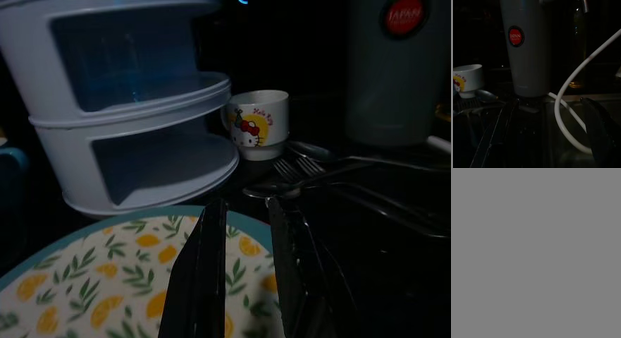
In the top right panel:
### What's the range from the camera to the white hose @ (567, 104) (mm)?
It's roughly 380 millimetres from the lens.

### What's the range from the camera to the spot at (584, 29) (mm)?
About 364 millimetres.

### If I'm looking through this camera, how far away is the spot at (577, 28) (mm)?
The depth is 366 millimetres.

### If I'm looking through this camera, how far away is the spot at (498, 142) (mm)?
The depth is 65 millimetres.

